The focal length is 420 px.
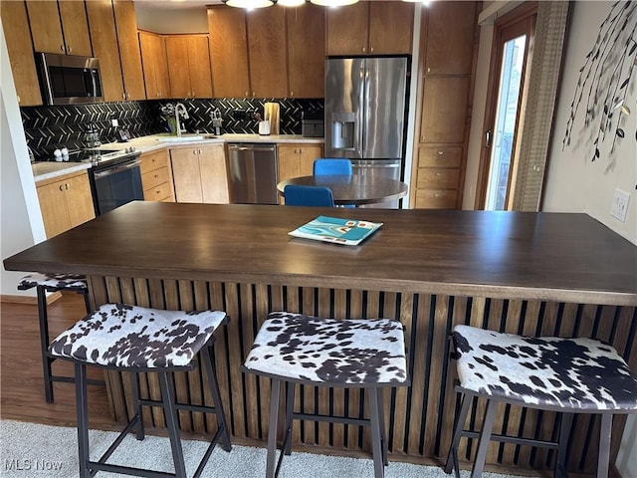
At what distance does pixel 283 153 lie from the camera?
17.0 ft

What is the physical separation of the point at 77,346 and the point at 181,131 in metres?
4.96

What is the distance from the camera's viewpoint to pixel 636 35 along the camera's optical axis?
1.64m

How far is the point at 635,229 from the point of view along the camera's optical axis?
1.58 meters

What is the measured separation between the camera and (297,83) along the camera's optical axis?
5223 millimetres

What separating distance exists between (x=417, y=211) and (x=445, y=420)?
94cm

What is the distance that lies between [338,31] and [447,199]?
225cm

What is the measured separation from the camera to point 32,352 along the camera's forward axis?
2594 mm

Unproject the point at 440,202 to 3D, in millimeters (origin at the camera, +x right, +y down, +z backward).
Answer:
(1459, -435, -5059)

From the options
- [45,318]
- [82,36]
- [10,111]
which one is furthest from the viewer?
[82,36]

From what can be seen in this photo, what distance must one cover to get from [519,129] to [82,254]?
3023 mm

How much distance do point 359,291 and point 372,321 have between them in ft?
0.44

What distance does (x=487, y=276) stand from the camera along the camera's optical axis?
51.8 inches

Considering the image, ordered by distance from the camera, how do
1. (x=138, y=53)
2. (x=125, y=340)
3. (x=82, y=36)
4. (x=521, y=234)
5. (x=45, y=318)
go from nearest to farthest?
(x=125, y=340)
(x=521, y=234)
(x=45, y=318)
(x=82, y=36)
(x=138, y=53)

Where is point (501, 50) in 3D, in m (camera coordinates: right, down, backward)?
(1.63, -1.69, -3.78)

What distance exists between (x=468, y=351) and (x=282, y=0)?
2.41 meters

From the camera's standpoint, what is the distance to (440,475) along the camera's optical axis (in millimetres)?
1700

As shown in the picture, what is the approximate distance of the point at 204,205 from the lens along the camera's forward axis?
7.26 ft

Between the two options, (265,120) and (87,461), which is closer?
(87,461)

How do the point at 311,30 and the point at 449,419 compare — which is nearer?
the point at 449,419

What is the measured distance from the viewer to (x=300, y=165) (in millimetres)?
5188

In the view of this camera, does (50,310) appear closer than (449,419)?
No

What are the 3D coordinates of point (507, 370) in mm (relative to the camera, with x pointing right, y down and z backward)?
(547, 383, -1227)
